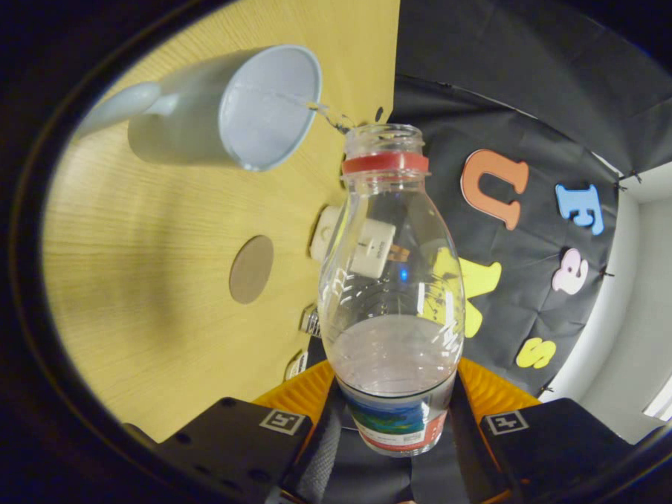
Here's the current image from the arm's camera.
Question: how about the round brown coaster at pixel (250, 268), is it farther than 30 inches from the camera
Answer: no

Question: how far away is the surface at (472, 334) from the camera in this shot
Give it in inches. Answer in a sentence.
Answer: It's roughly 32.5 inches from the lens.

Question: Need depth of the surface at (227, 252) from the camera. Give it in inches. Tell me briefly.
Answer: Close to 11.9 inches.

Question: From this vantage point, how far off is the surface at (449, 135), in inches? Tell me briefly.
Answer: Looks like 30.1 inches.

Question: Distance of the surface at (272, 250) from camera < 10 inches?
Answer: no

Question: Which one is farther, camera-wise: the surface at (201, 249) or the surface at (478, 157)? Answer in a sentence.
Answer: The farther one is the surface at (478, 157).

